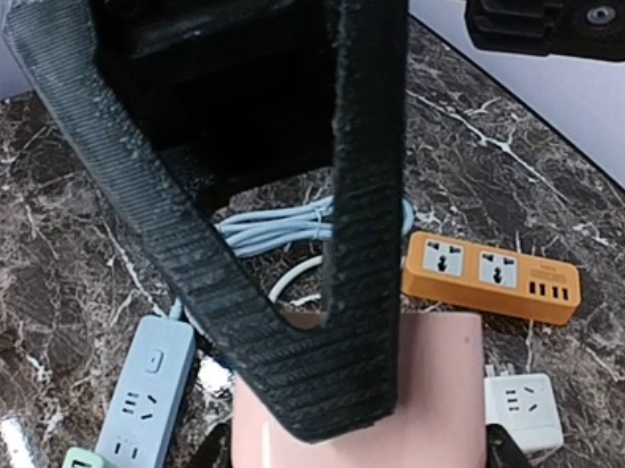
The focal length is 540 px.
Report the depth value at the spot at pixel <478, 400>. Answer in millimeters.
81 millimeters from the camera.
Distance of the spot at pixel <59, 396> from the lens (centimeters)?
About 38.2 centimeters from the camera.
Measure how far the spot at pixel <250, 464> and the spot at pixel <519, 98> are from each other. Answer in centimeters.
Best guess: 72.0 centimeters.
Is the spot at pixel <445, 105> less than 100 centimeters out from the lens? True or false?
true
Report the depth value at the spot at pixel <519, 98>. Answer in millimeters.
That's 696 millimeters.
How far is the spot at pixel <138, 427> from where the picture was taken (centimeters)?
Roughly 34.7 centimeters.
